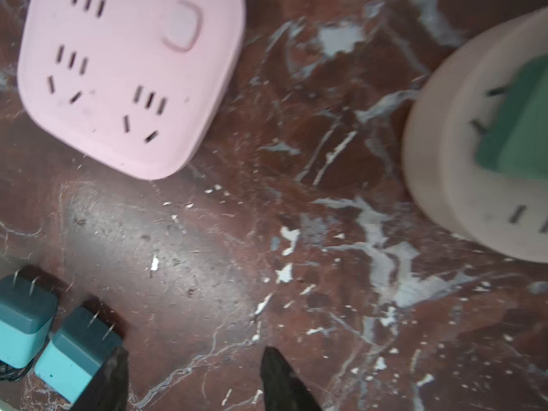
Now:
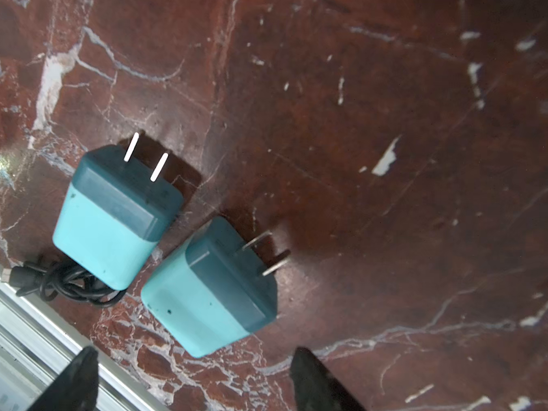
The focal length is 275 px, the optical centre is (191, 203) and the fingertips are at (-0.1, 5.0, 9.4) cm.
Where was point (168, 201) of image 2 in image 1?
[40, 307]
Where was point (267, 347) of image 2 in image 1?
[135, 387]
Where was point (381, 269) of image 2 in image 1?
[176, 322]
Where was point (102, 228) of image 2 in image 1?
[2, 331]
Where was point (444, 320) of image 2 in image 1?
[217, 346]
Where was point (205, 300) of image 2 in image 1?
[68, 364]
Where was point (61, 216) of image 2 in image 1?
out of view
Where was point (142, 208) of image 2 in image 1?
[22, 315]
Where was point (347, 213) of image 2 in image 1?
[147, 293]
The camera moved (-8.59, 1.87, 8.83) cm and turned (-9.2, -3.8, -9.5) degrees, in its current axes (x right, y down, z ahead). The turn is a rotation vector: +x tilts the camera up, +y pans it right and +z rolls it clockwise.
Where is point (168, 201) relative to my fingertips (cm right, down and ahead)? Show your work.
Same point in image 1: (40, 307)
Lens distortion: small
Without the rotation = (40, 307) rotated by (9.2, 3.8, 9.5) degrees = (58, 234)
Parallax in x = 58 - 168 = -110 px
Pixels from centre = 58 - 191 = -133 px
Depth = (focal length · move right - pixels from centre · move ahead) / parallax = (275 · (-8.59) - (-133) · 8.83) / (-110) = (-2362.25 - (-1174.39)) / (-110) = -1187.86 / (-110) = 10.8 cm
Right of the camera = (x - centre x) · depth / focal length = (168 - 191) · 10.8 / 275 = -0.9 cm
Down from the camera = (y - centre y) · depth / focal length = (201 - 203) · 10.8 / 275 = -0.1 cm
From the fingertips = (right, down, depth) - fingertips = (-0.9, -0.1, 10.8) - (-0.1, 5.0, 9.4) = (-0.8, -5.1, 1.4) cm
Between the fingers? no
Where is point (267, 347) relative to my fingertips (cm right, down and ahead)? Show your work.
Same point in image 1: (135, 387)
Lens distortion: small
Without the rotation = (135, 387) rotated by (9.2, 3.8, 9.5) degrees = (134, 318)
Parallax in x = 134 - 267 = -133 px
Pixels from centre = 134 - 191 = -57 px
Depth = (focal length · move right - pixels from centre · move ahead) / parallax = (275 · (-8.59) - (-57) · 8.83) / (-133) = (-2362.25 - (-503.31)) / (-133) = -1858.94 / (-133) = 14.0 cm
Right of the camera ≈ 3.9 cm
Down from the camera ≈ 6.9 cm
From the fingertips = (right, down, depth) - fingertips = (3.9, 6.9, 14.0) - (-0.1, 5.0, 9.4) = (4.0, 1.9, 4.6) cm
Between the fingers? no
